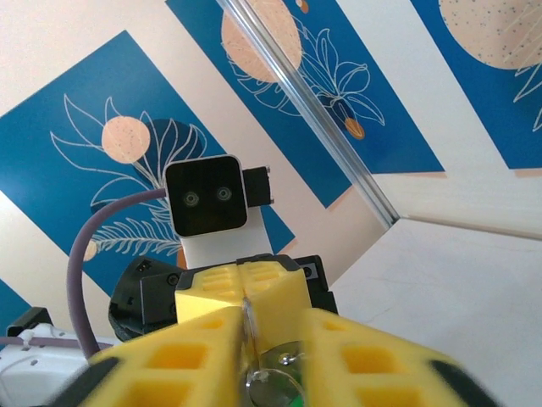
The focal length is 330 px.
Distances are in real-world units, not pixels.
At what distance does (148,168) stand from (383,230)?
62.9cm

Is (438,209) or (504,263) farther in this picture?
(438,209)

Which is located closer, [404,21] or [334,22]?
[404,21]

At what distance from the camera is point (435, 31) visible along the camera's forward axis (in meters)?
0.437

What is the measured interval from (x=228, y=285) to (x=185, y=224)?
7.0cm

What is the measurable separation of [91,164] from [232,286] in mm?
713

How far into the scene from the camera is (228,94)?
0.787 metres

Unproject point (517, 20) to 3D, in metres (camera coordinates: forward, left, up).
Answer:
(0.354, -0.266, 0.195)

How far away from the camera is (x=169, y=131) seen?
758 millimetres

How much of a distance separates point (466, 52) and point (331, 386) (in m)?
0.495

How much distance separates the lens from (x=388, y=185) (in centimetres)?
82.2

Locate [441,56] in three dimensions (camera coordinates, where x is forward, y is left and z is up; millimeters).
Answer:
(455, -238, 203)

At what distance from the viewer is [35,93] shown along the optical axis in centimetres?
68.4

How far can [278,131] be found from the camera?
823 millimetres

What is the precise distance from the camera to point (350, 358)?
7.1 centimetres

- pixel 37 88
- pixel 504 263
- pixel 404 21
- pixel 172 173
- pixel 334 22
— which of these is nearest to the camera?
pixel 172 173

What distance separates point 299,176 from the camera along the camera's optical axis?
33.22 inches
